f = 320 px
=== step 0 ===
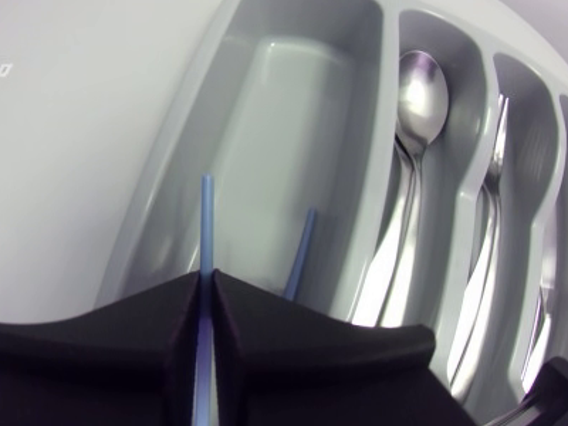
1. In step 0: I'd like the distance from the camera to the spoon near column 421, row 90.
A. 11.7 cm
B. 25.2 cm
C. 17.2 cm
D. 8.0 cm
C.
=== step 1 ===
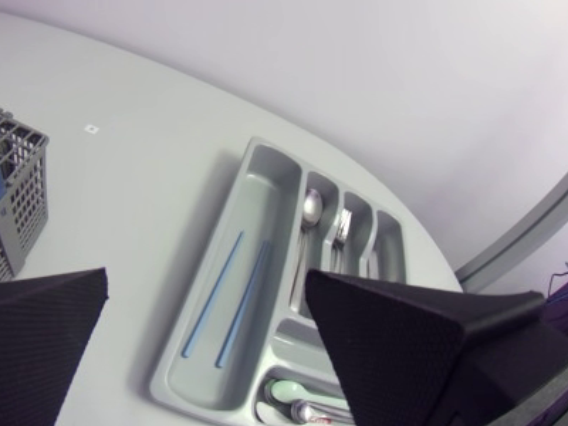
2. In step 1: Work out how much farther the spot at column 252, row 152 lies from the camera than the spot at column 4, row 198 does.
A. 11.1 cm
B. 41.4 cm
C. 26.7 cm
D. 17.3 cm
C.
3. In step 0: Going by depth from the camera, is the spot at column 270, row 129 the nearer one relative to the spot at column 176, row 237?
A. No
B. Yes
A.
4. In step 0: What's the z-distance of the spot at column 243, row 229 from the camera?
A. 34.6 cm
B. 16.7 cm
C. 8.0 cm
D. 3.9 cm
B.
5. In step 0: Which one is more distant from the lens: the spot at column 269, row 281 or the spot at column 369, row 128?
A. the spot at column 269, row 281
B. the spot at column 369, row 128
A.
